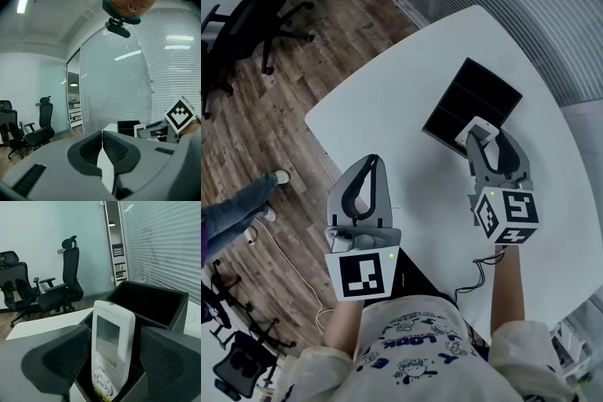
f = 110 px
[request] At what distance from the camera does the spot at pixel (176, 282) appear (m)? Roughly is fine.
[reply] 0.5
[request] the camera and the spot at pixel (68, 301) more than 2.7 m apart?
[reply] No
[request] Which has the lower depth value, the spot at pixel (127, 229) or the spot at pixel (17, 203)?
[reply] spot at pixel (127, 229)
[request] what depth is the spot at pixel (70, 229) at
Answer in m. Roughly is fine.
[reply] 1.7
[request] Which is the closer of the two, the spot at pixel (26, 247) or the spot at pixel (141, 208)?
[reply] spot at pixel (141, 208)
